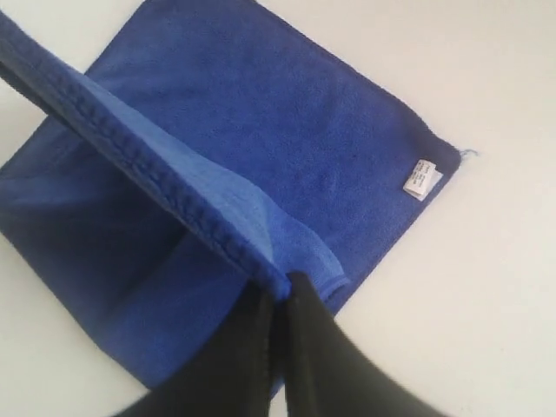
How is the white label positioned relative to the camera? Give its x, y, z in centimetres, where the axes are x right, y up, z backward.
(11.3, 1.1, -32.7)
